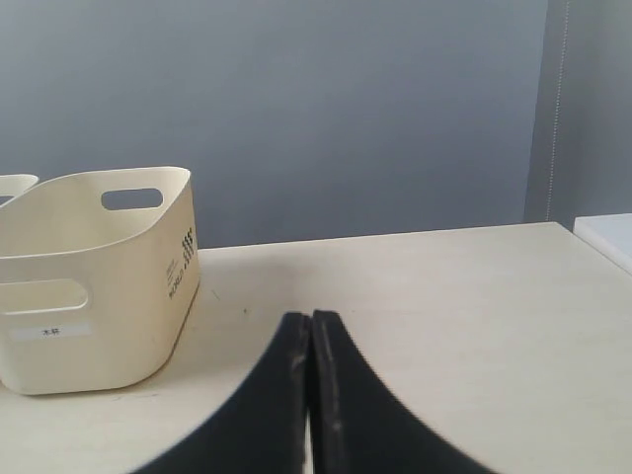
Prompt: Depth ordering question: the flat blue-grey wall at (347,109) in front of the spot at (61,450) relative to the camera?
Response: Nope

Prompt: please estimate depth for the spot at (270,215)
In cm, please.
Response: Somewhere near 100.8 centimeters.

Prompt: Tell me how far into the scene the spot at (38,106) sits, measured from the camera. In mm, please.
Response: Somewhere near 913 millimeters.

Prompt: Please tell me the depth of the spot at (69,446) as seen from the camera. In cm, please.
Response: 38.3 centimeters from the camera.

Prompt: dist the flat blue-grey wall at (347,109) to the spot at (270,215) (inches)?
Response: Roughly 10.5 inches in a straight line.

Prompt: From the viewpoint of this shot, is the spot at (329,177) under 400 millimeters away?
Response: Nope

